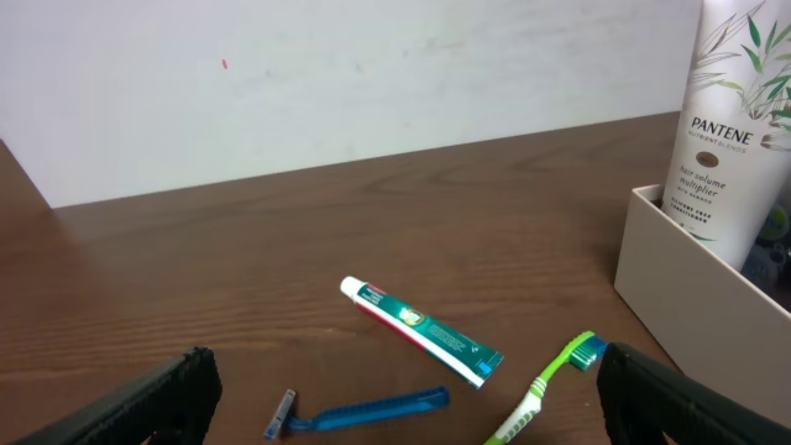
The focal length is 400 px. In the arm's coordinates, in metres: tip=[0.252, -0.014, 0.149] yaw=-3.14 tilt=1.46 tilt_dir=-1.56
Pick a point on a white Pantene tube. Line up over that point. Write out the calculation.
White Pantene tube: pixel (732, 153)
Where the gripper would land: below the picture
Gap right in the picture ≈ 0.174 m
Gap up in the picture ≈ 0.134 m
Picture right, in the arm's axes = (cos(yaw), sin(yaw)) = (cos(-3.14), sin(-3.14)) = (-1.000, -0.002)
Picture up, in the arm's axes = (-sin(yaw), cos(yaw)) = (0.002, -1.000)
Move = gap right × picture right + gap up × picture up = 0.174 × (-1.000, -0.002) + 0.134 × (0.002, -1.000) = (-0.174, -0.134) m
Target = tip + move = (0.252, -0.014) + (-0.174, -0.134) = (0.078, -0.148) m
Distance to move = √((-0.174)² + (-0.134)²) = 0.220 m
Lined up to begin with (within 0.02 m)? 0.220 ≥ 0.02, so no
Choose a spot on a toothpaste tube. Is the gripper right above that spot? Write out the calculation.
Toothpaste tube: pixel (471, 359)
Where the gripper would land: below the picture
Gap right in the picture ≈ 0.031 m
Gap up in the picture ≈ 0.121 m
Picture right, in the arm's axes = (cos(yaw), sin(yaw)) = (cos(-3.14), sin(-3.14)) = (-1.000, -0.002)
Picture up, in the arm's axes = (-sin(yaw), cos(yaw)) = (0.002, -1.000)
Move = gap right × picture right + gap up × picture up = 0.031 × (-1.000, -0.002) + 0.121 × (0.002, -1.000) = (-0.031, -0.121) m
Target = tip + move = (0.252, -0.014) + (-0.031, -0.121) = (0.221, -0.135) m
Distance to move = √((-0.031)² + (-0.121)²) = 0.125 m
Lined up (within 0.02 m)? 0.125 ≥ 0.02, so no
